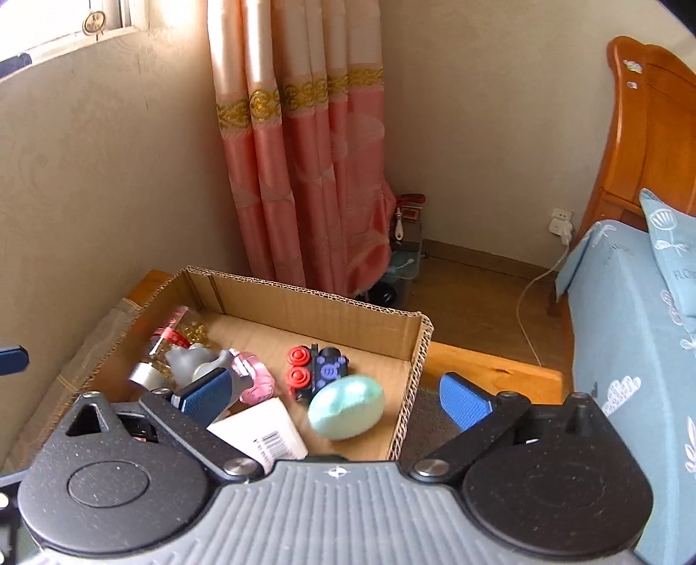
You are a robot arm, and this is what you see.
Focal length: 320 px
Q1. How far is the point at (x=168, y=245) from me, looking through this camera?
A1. 48.4 centimetres.

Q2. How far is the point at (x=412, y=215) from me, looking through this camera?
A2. 110.3 centimetres.

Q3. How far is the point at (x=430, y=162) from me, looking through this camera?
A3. 104.3 centimetres.

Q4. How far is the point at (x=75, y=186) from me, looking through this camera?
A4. 28.8 centimetres.

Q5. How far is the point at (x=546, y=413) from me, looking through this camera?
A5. 7.6 centimetres.

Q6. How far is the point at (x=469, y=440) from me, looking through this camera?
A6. 6.6 centimetres.

